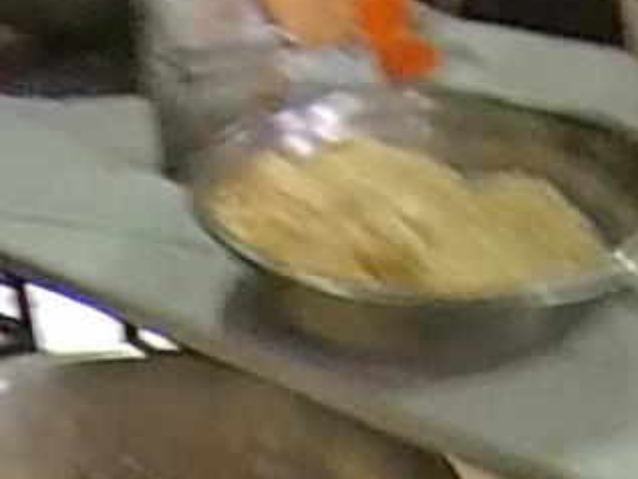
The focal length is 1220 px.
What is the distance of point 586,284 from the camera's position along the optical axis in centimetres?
51.4

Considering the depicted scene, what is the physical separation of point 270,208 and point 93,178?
0.592 feet

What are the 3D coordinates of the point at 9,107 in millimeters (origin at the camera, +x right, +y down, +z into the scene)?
(-232, -99, 921)

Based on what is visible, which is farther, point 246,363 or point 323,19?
point 323,19

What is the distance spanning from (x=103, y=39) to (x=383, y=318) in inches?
22.68

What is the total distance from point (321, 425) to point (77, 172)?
10.81 inches

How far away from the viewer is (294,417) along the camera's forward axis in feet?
2.00

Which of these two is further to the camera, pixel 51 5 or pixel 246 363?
pixel 51 5

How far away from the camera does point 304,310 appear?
1.878ft

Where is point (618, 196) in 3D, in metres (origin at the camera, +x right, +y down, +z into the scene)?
(0.165, -0.024, 0.665)

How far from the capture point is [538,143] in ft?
2.31

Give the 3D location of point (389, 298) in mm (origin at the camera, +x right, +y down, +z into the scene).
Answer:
(30, 26, 525)

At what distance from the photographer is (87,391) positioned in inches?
25.72

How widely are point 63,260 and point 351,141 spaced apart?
18.0cm

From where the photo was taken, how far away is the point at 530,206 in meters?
0.69

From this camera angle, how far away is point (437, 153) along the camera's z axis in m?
0.71

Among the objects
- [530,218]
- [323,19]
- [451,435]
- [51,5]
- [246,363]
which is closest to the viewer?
[451,435]

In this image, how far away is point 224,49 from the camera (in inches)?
29.89

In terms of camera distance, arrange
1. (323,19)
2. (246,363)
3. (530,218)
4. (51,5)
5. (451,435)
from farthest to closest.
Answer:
1. (51,5)
2. (323,19)
3. (530,218)
4. (246,363)
5. (451,435)

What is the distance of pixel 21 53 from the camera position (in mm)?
1095

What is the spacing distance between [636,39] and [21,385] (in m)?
0.54

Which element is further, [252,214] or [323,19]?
[323,19]

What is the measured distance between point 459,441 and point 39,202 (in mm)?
334
